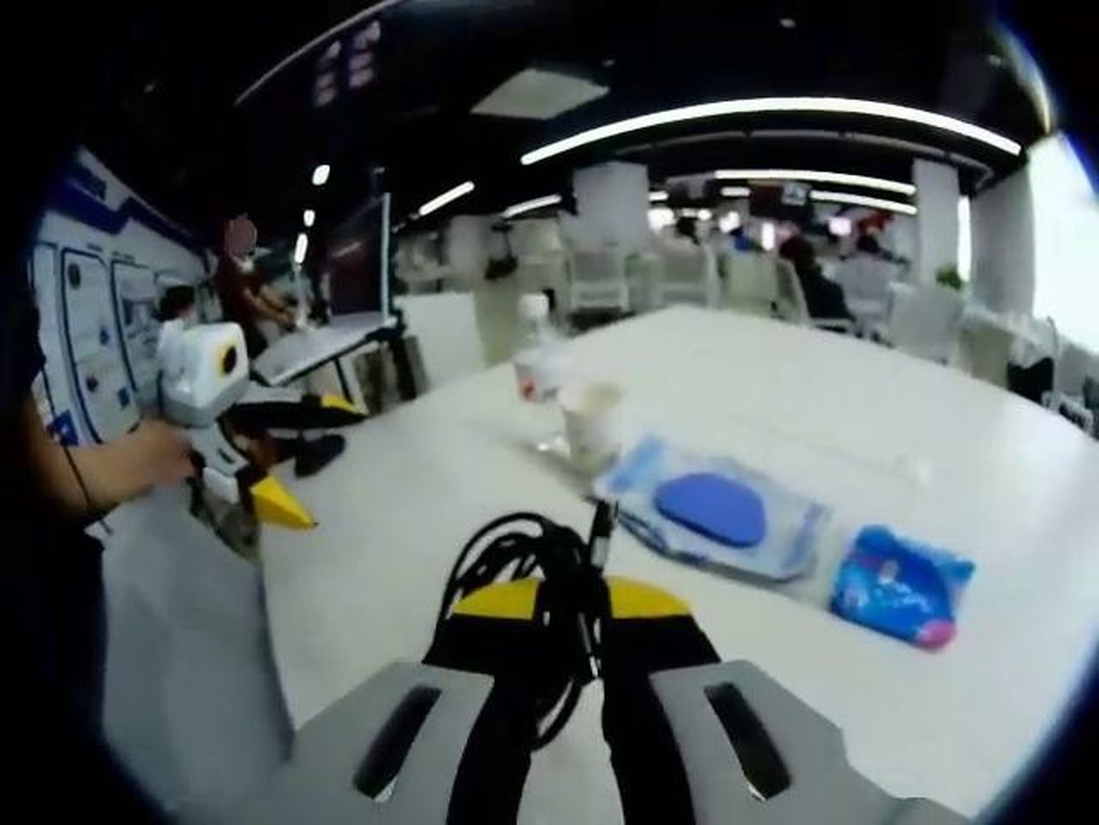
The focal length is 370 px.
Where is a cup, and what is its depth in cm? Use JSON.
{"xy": [589, 425], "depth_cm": 34.5}
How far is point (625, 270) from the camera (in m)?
2.898
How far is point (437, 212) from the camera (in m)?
4.811
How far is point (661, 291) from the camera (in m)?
2.757
